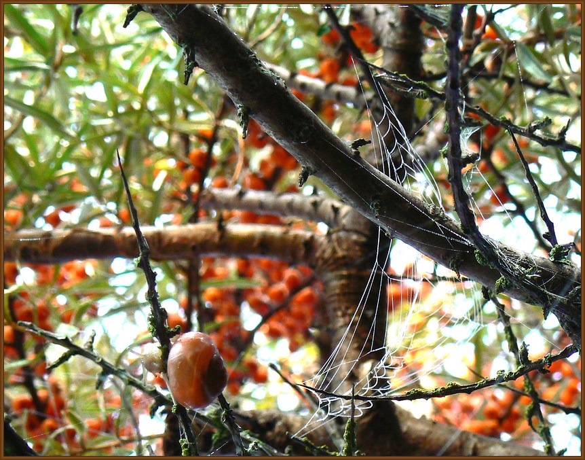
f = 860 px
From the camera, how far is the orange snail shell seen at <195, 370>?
about 206 mm
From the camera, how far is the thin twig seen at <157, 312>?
about 207 mm
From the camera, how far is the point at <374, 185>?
about 215 mm
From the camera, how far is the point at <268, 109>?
about 208 mm
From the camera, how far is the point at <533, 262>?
about 215 mm
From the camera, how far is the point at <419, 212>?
about 217 mm
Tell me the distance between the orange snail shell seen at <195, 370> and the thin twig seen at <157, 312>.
about 17 mm
